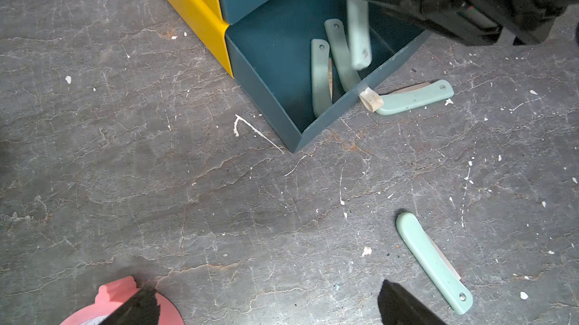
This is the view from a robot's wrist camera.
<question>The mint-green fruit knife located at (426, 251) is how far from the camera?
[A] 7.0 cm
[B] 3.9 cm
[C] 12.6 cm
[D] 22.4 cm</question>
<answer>D</answer>
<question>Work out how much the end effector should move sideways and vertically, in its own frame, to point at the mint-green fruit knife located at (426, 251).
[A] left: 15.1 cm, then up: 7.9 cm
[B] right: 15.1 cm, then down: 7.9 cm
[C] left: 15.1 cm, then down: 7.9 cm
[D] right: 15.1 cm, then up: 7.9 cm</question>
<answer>B</answer>
